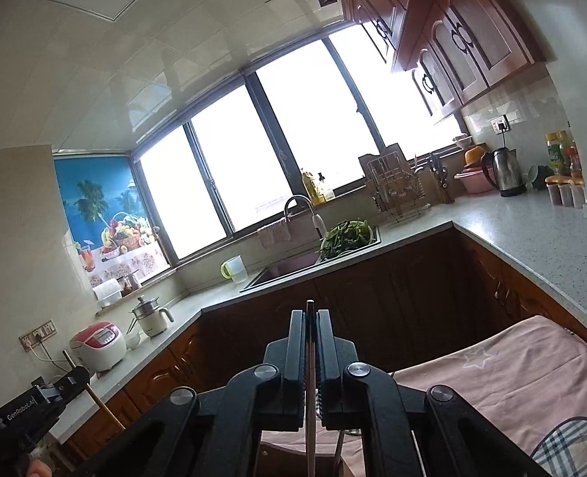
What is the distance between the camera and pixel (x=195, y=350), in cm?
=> ~132.4 cm
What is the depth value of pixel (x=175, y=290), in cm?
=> ~211.2 cm
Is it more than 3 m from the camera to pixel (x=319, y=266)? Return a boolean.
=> False
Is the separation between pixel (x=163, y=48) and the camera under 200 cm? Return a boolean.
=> True
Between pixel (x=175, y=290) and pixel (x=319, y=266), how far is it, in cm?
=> ~142.4 cm
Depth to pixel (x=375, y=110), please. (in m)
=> ~1.698 m
